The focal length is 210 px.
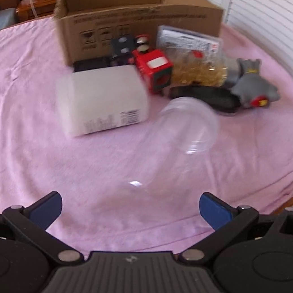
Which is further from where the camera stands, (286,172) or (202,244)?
(286,172)

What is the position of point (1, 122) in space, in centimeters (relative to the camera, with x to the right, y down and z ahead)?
(-17.1, -2.9, 20.8)

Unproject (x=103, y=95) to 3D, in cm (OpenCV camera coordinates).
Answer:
(-3.8, -4.6, 18.2)

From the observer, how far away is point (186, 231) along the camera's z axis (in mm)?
153

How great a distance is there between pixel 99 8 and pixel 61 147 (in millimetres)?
391

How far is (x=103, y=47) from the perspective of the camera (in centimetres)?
26.5

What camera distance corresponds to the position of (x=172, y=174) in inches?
7.29

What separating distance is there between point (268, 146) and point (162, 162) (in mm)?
127

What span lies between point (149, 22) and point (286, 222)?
10.89 inches

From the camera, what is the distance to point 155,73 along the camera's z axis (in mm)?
204

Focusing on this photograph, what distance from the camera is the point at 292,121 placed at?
242 mm

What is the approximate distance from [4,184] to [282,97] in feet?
1.240

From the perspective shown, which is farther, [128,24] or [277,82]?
[277,82]

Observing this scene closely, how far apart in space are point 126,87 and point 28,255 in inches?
6.45

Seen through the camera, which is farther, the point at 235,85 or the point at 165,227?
the point at 235,85

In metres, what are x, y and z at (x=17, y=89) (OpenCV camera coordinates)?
(-0.175, -0.078, 0.242)

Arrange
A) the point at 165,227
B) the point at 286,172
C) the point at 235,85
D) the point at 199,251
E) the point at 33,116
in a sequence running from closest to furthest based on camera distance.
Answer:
the point at 199,251, the point at 165,227, the point at 286,172, the point at 33,116, the point at 235,85

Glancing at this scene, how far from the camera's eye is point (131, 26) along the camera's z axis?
252 millimetres

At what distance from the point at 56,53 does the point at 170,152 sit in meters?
0.249

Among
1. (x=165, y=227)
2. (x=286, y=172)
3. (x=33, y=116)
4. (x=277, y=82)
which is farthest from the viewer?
(x=277, y=82)

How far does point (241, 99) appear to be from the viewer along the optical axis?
0.221 meters

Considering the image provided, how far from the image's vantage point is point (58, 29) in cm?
21.9

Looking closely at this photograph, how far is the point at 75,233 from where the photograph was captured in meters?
0.146
